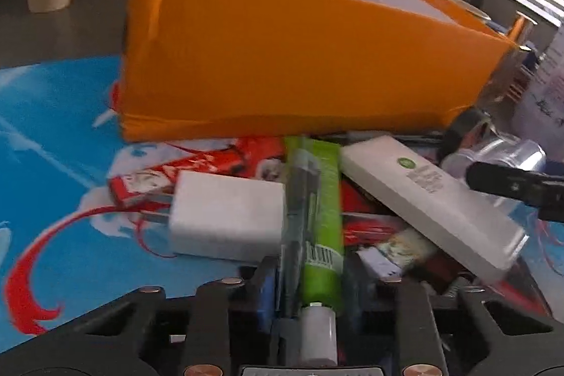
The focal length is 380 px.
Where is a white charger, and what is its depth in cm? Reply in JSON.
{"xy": [228, 219], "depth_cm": 16.3}
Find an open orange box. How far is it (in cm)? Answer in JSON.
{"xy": [304, 47], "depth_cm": 20.7}
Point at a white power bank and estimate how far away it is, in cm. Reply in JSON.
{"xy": [429, 204], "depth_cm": 20.8}
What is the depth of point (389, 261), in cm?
18.8
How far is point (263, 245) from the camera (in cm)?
16.4
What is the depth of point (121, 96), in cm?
19.4
